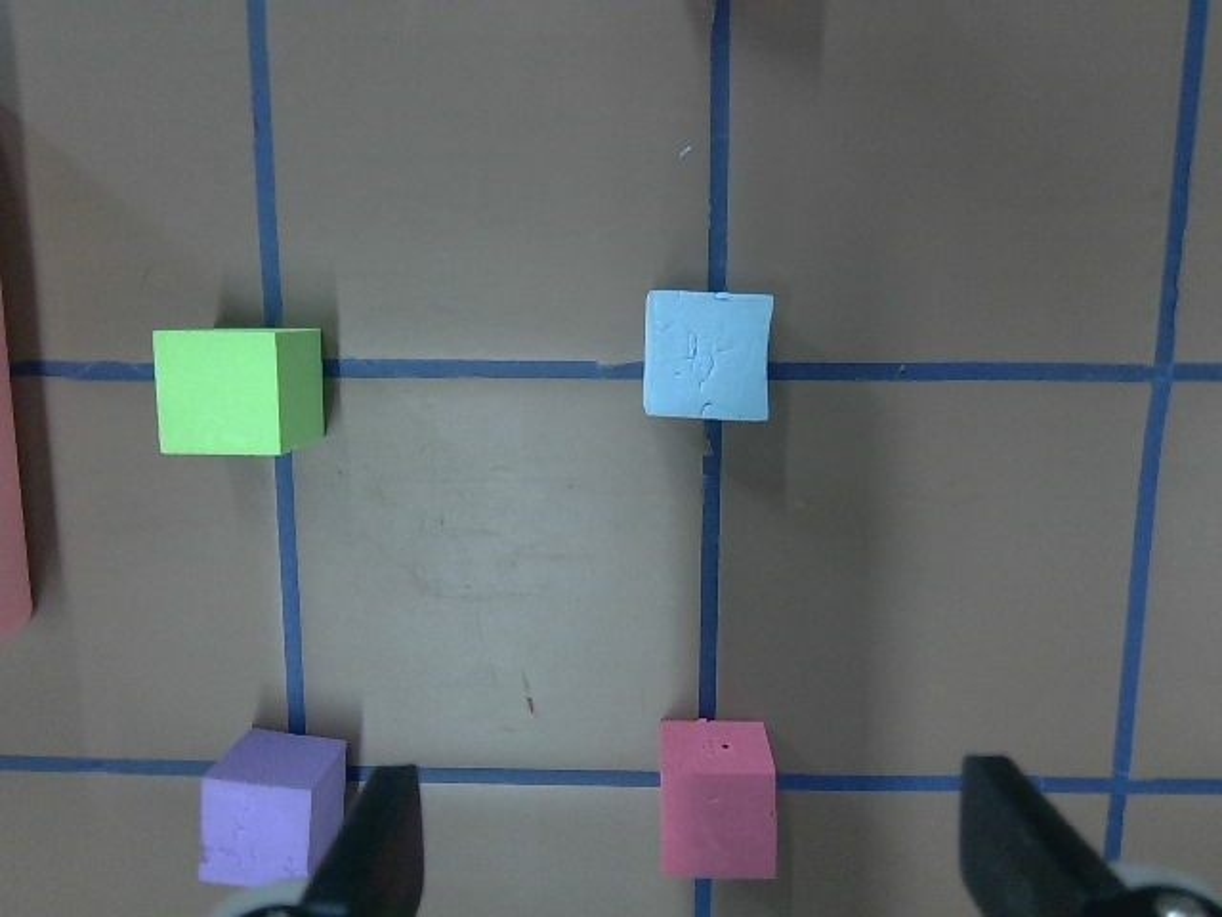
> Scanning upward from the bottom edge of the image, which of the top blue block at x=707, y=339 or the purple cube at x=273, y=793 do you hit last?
the top blue block
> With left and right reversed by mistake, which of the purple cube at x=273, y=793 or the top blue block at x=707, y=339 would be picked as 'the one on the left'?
the top blue block
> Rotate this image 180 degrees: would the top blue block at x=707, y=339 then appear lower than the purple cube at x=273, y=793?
yes
